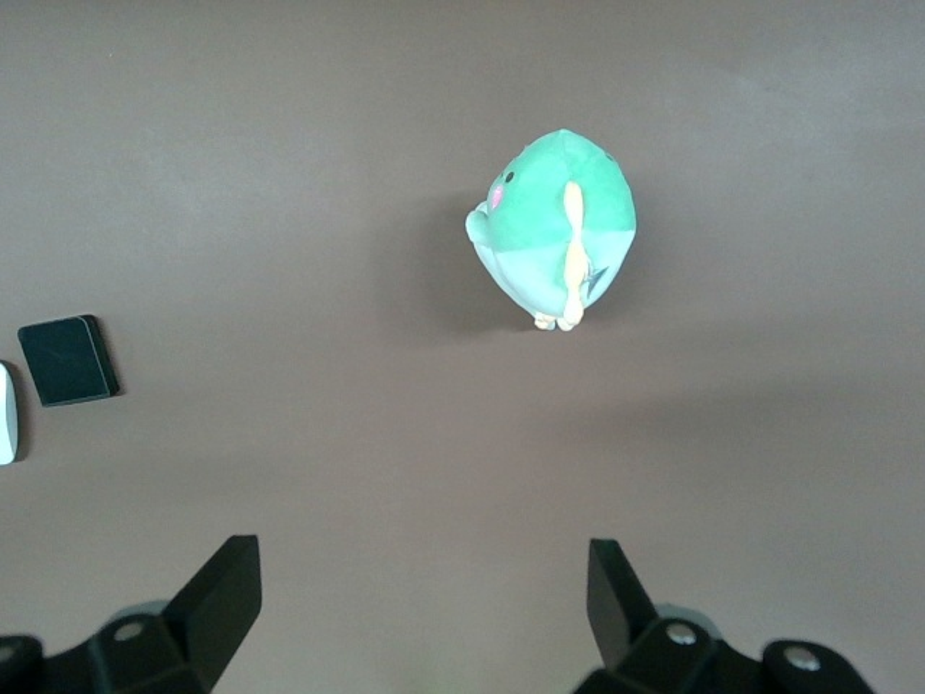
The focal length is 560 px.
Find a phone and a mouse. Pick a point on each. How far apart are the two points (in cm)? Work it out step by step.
Phone: pixel (68, 360), depth ≈ 55.2 cm
Mouse: pixel (5, 415), depth ≈ 56.2 cm
Gap across the image ≈ 9.1 cm
Depth gap = 56.2 - 55.2 = 1.0 cm
Distance = √(gap across the image² + depth gap²) = √(9.1² + 1.0²) = 9.2 cm
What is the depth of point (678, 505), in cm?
59.6
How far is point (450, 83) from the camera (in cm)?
51.4
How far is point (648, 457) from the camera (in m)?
0.586
